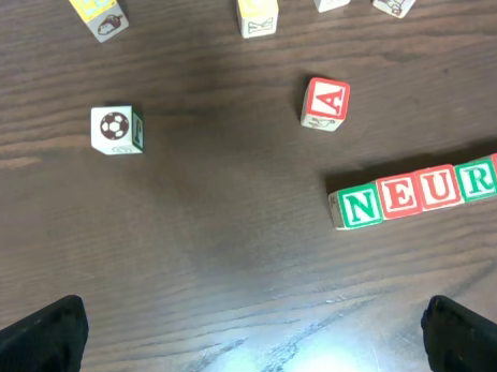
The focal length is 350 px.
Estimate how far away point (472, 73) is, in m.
0.297
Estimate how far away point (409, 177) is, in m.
0.255
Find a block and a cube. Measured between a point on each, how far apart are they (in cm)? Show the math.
Block: pixel (116, 121), depth: about 25.4 cm
Cube: pixel (257, 23), depth: about 27.7 cm
Gap across the image: about 13.3 cm
Depth gap = 27.7 - 25.4 = 2.3 cm
Straight-line distance = sqrt(gap across the image^2 + depth gap^2) = sqrt(13.3^2 + 2.3^2) = 13.5 cm
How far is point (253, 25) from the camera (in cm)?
27.8
